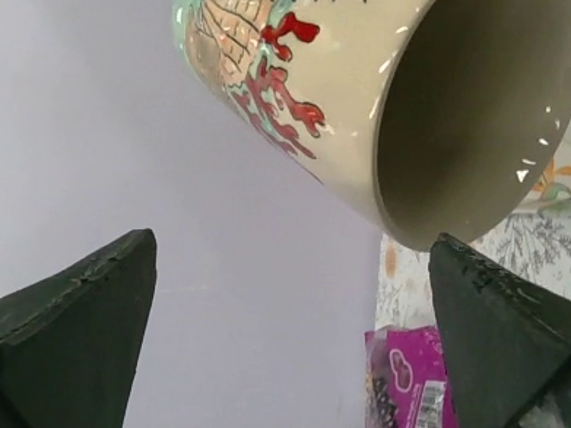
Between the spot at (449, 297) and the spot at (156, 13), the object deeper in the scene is the spot at (156, 13).
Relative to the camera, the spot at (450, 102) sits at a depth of 20.1 cm.
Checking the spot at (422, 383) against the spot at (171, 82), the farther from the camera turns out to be the spot at (171, 82).
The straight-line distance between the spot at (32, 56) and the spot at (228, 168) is 27.3 cm.
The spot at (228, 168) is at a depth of 74.3 cm.
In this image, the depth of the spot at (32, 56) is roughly 68.0 cm.
